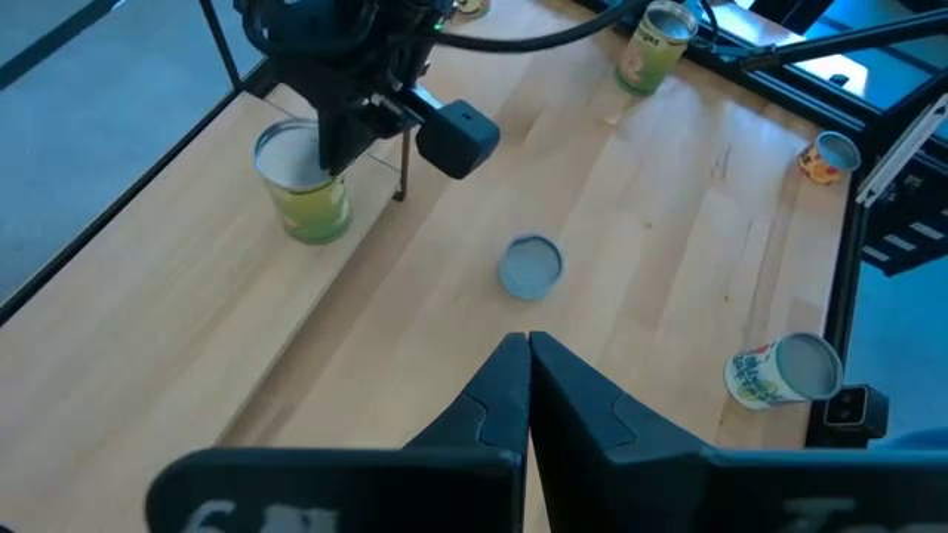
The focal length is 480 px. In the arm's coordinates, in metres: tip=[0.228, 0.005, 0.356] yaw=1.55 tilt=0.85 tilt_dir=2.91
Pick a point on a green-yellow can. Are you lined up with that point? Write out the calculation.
Green-yellow can: at (305, 188)
Spot straight below the gripper: (396, 478)
Gap right in the image ≈ -0.096 m
Gap up in the image ≈ 0.196 m
Image right, in the arm's axes = (cos(yaw), sin(yaw)) = (cos(1.55), sin(1.55)) = (0.021, 1.000)
Image up, in the arm's axes = (-sin(yaw), cos(yaw)) = (-1.000, 0.021)
Move = gap right · image right + gap up · image up = -0.096 · (0.021, 1.000) + 0.196 · (-1.000, 0.021) = (-0.198, -0.092) m
Goal = tip + move = (0.228, 0.005) + (-0.198, -0.092) = (0.030, -0.087) m
Distance to move = √((-0.198)² + (-0.092)²) = 0.218 m
Lined up (within 0.02 m)? 0.218 ≥ 0.02, so no
